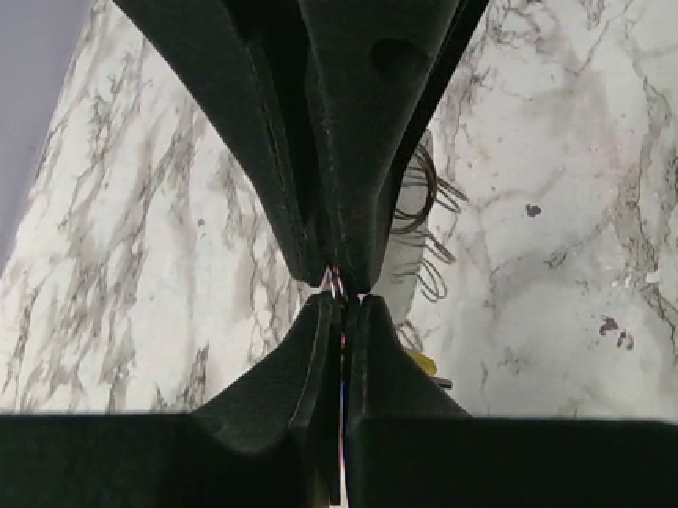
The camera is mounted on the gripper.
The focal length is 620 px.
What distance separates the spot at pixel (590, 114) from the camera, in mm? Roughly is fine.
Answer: 348 millimeters.
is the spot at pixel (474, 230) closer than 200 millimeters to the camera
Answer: No.
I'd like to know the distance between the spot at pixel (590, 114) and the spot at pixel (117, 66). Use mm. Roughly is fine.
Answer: 509 millimeters.
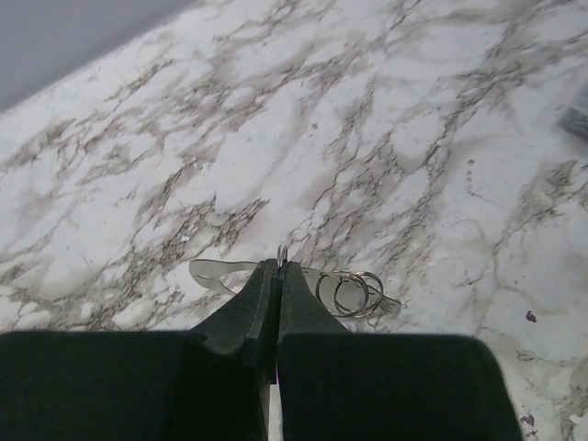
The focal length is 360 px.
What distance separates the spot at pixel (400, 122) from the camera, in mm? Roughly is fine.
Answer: 392 millimeters.
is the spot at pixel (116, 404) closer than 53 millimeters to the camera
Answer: Yes.
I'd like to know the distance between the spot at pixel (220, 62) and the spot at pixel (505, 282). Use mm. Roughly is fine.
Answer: 408 millimeters.
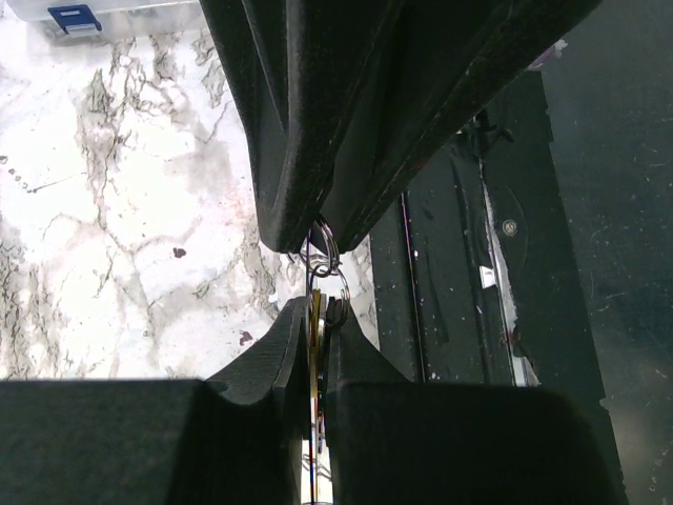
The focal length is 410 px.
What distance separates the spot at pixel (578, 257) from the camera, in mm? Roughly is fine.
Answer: 310 millimeters.
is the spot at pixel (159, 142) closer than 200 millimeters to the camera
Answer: No.
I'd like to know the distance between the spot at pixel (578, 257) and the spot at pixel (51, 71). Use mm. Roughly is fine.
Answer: 440 millimeters.
